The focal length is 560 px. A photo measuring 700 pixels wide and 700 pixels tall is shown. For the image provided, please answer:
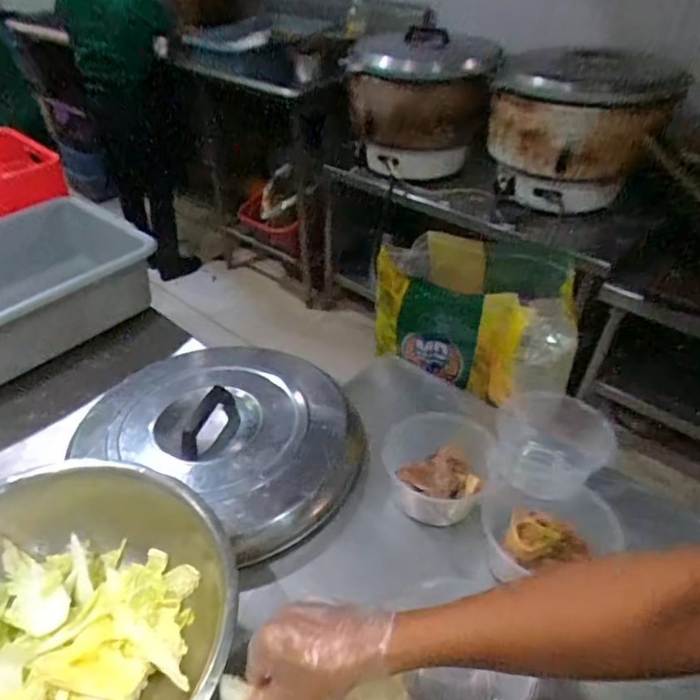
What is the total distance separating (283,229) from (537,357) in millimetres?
1581

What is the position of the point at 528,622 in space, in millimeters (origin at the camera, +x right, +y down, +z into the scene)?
(128, 196, 401)

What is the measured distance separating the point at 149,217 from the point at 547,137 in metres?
1.875

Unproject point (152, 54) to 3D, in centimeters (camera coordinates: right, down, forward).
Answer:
(-67.9, -100.3, 193.6)

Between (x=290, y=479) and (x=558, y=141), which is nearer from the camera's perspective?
(x=290, y=479)

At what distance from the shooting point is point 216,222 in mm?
2508

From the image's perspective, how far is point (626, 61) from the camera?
134.2 centimetres

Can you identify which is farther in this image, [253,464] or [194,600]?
[253,464]

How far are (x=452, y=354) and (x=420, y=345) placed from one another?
0.053 metres

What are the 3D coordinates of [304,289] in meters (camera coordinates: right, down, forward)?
(-0.198, -0.253, 2.408)

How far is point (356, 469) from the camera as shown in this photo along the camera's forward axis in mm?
766

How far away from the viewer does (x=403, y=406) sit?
2.917 feet

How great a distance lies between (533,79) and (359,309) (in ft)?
3.630

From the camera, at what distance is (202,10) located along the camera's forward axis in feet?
7.135

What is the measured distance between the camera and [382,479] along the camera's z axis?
2.414ft

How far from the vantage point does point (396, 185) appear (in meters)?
1.824

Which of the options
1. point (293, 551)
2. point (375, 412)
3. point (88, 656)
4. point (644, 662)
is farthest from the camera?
point (375, 412)

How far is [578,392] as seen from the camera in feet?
5.433

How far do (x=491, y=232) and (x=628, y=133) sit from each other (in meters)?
0.403

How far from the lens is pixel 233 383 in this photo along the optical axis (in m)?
0.867

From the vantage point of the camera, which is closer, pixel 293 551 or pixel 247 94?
pixel 293 551

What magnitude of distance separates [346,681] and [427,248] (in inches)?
28.48

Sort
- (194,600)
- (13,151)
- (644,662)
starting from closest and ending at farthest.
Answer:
(644,662)
(194,600)
(13,151)
